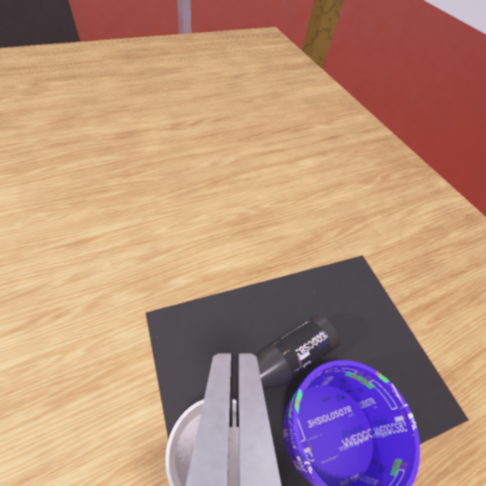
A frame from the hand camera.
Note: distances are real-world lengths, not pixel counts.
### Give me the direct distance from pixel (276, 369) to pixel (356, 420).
12 centimeters.

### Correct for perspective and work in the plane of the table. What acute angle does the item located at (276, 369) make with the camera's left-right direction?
32°.

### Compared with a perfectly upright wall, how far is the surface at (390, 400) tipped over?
4°.

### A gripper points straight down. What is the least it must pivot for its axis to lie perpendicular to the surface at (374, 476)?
84°.

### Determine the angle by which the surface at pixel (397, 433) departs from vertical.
5°.

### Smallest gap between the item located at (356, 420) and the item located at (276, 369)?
1 centimeter.

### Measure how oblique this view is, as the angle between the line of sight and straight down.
36°.

